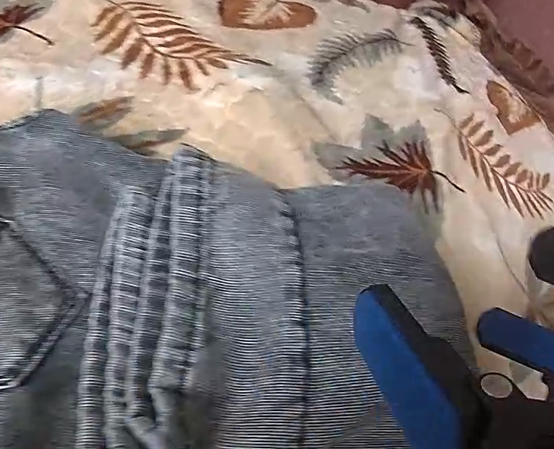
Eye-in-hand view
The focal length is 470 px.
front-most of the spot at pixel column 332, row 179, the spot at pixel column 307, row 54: spot at pixel column 332, row 179
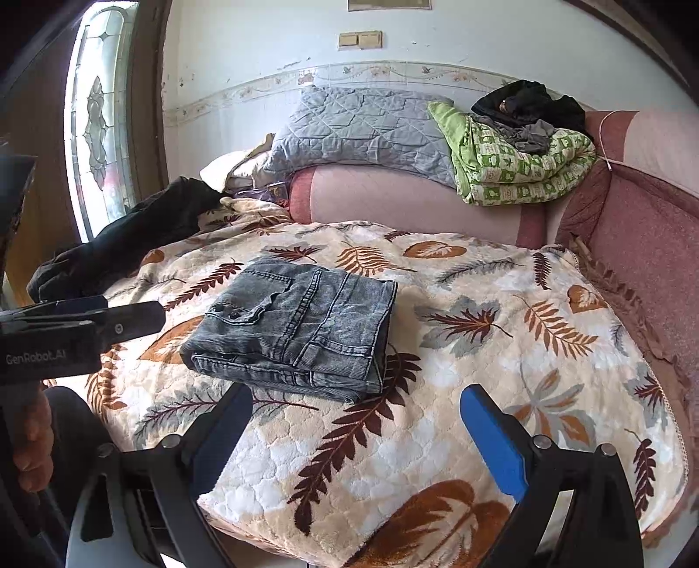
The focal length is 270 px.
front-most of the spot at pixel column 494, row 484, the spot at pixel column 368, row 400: spot at pixel column 494, row 484
